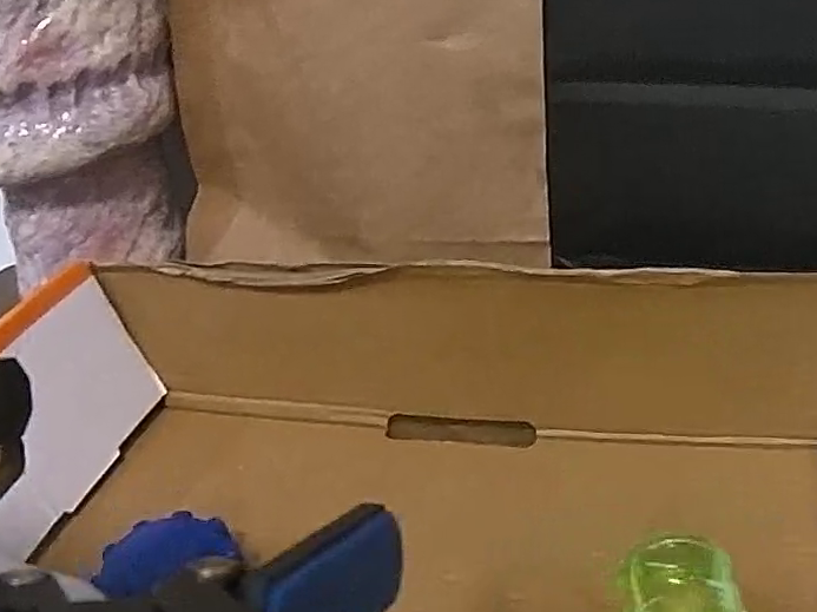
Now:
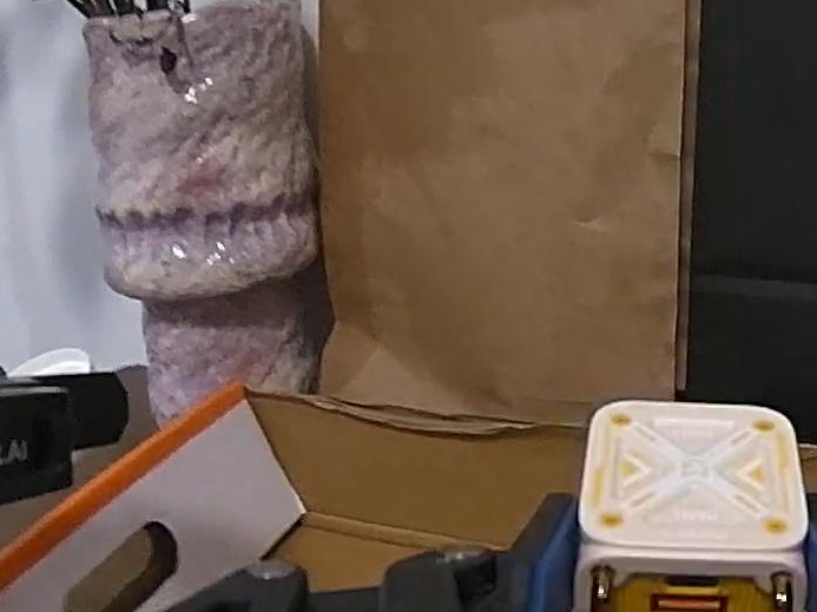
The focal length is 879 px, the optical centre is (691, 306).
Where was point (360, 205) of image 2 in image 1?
[210, 55]
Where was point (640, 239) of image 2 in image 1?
[501, 56]
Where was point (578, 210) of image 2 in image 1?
[432, 30]
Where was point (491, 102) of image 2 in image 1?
out of view
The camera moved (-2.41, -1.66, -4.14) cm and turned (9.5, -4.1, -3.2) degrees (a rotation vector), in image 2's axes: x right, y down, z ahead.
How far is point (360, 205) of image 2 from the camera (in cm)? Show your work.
In image 1: (210, 55)
Lens distortion: too large to triangulate
Depth by eye: about 43.5 cm
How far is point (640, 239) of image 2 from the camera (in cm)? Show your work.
In image 1: (501, 56)
Lens distortion: too large to triangulate
Depth by eye: about 39.1 cm
